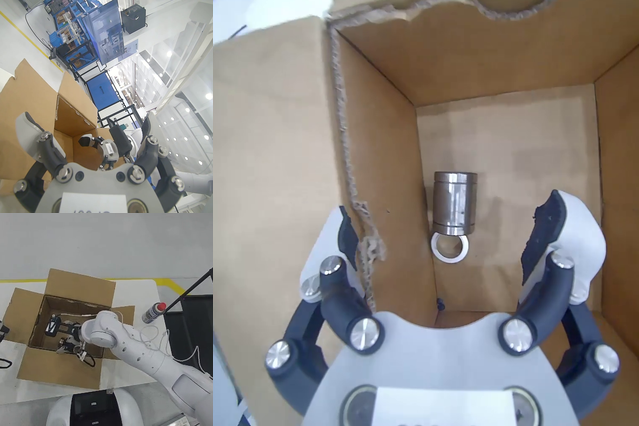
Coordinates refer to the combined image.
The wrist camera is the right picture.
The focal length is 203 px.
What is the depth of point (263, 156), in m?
0.120
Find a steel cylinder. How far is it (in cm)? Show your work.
Position in the image: (456, 209)
Opposite edges: (452, 235), (456, 172)
Span in the image = √((456 − 452)² + (235 − 172)²) = 63 px
Actual span ≈ 6.9 cm
Depth = focal length × actual span ÷ span in the image = 203 × 6.9 ÷ 63 = 22.2 cm
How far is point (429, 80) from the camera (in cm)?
19.2
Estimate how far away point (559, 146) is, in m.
0.238
